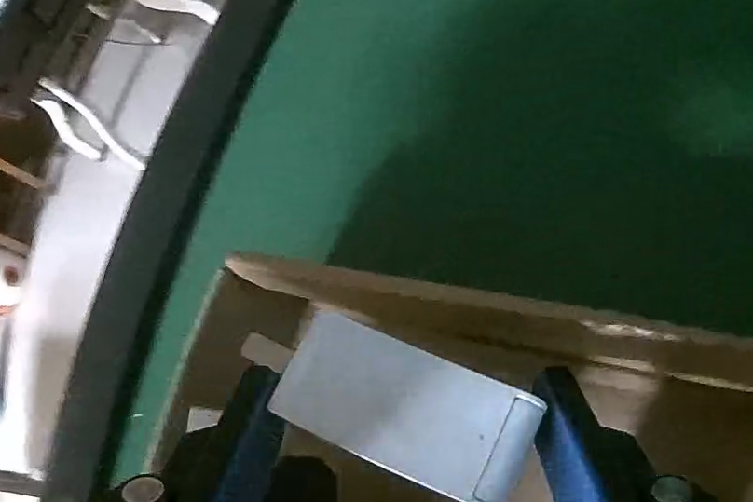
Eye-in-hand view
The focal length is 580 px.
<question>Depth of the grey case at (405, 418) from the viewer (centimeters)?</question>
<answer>10.1 centimeters</answer>
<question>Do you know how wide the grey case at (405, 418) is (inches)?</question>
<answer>0.9 inches</answer>
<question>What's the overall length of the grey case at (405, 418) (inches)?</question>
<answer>1.9 inches</answer>
